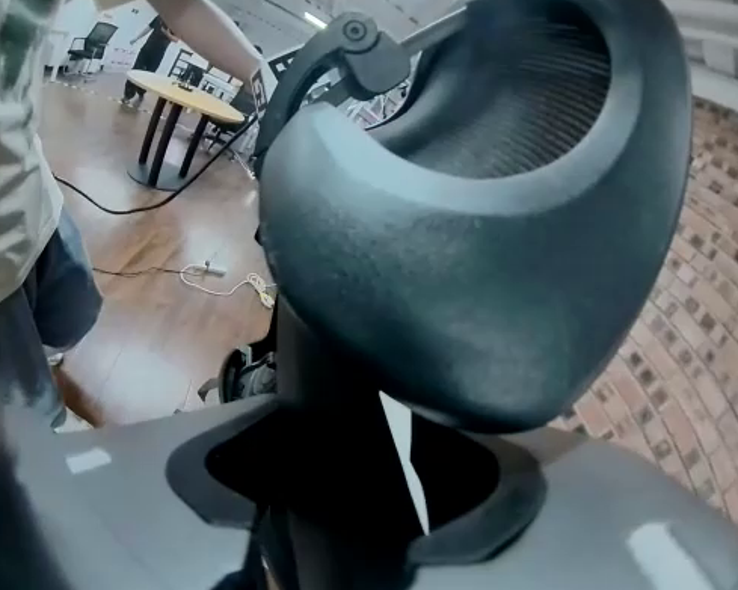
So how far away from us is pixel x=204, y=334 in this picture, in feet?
About 3.3ft
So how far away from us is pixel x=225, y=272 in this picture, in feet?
About 4.5ft
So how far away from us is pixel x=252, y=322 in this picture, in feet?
About 4.3ft
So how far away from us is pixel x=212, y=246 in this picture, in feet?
About 4.7ft
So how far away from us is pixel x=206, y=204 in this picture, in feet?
About 5.4ft
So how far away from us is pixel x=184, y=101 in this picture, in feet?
About 3.2ft
